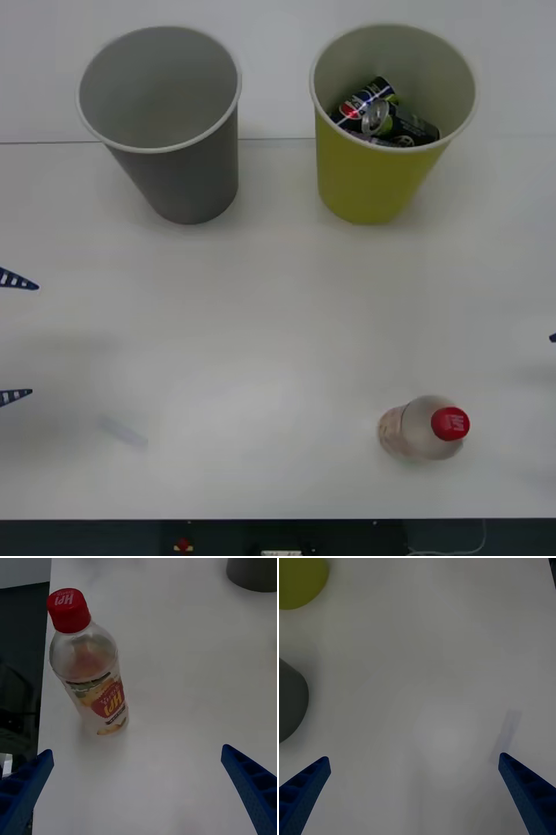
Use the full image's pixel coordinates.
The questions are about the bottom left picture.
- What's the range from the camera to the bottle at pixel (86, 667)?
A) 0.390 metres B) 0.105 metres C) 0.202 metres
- C) 0.202 metres
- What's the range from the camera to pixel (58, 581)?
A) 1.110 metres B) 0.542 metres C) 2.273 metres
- B) 0.542 metres
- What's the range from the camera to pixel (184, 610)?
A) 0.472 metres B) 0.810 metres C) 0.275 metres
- A) 0.472 metres
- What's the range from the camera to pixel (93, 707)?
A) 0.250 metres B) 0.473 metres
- A) 0.250 metres
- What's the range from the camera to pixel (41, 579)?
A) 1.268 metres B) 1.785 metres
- B) 1.785 metres
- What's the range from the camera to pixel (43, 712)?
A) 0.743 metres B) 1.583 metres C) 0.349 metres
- C) 0.349 metres
